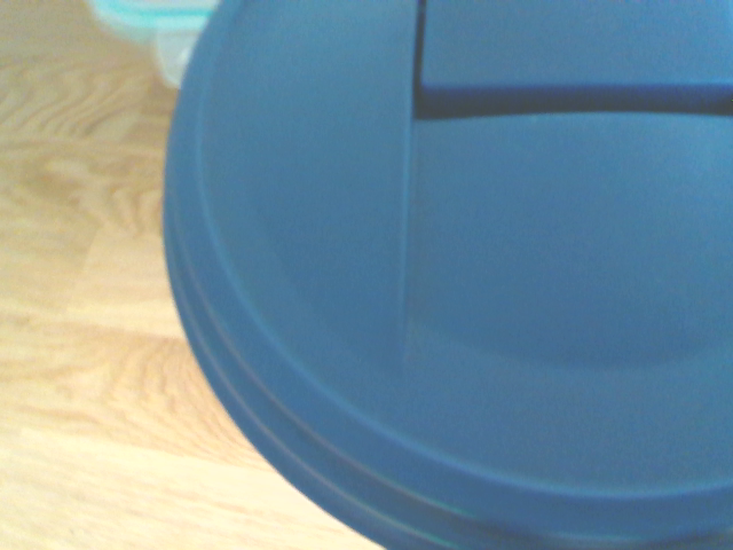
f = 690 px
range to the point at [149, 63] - 38 centimeters
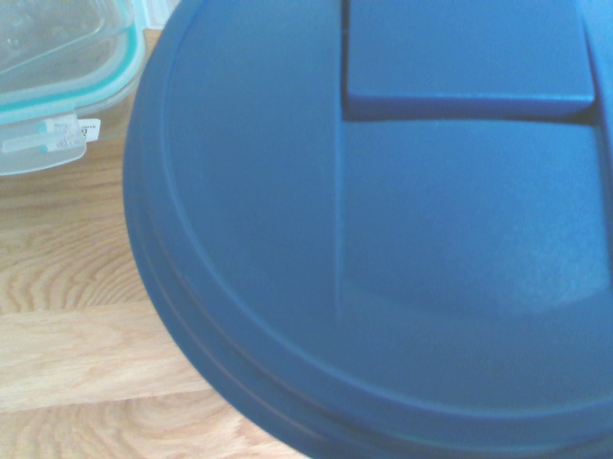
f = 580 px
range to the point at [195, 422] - 29 centimeters
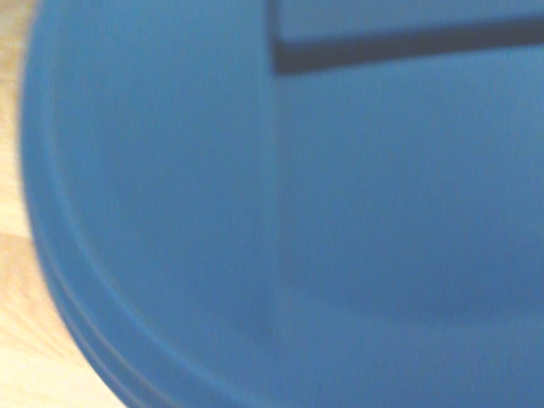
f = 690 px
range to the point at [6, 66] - 36 centimeters
